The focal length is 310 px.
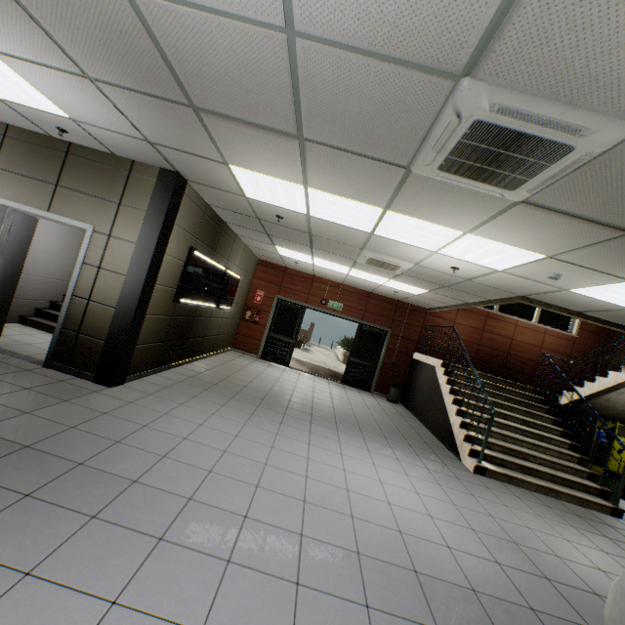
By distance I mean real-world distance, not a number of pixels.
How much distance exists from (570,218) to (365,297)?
26.1 ft

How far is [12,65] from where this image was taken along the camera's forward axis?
3023mm

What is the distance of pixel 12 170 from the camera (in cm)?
468

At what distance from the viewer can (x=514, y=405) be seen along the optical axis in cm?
730

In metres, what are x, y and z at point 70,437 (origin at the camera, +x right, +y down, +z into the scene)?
(-2.35, 1.22, 3.04)

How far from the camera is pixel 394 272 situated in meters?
6.86

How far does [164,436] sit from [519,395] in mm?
8141

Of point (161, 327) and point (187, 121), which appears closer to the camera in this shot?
point (187, 121)

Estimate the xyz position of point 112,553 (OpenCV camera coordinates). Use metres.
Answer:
(-1.26, 1.52, 1.97)

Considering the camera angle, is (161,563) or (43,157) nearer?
(161,563)

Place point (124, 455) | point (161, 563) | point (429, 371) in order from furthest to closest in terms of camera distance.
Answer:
point (429, 371)
point (124, 455)
point (161, 563)

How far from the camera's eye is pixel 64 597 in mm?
1644

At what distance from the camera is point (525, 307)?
10.8 metres

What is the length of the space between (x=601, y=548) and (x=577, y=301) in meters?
3.43

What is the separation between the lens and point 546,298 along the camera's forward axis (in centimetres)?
535

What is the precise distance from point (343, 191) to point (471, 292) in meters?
4.28

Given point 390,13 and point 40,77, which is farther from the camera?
point 40,77

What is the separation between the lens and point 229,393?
5.93 metres

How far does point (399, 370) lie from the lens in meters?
10.6

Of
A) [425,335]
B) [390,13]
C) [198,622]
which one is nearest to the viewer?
[390,13]

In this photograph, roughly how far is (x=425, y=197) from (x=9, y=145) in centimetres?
606

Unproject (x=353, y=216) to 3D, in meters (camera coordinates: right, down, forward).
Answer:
(0.55, -1.31, 4.26)

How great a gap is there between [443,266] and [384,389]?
630 centimetres
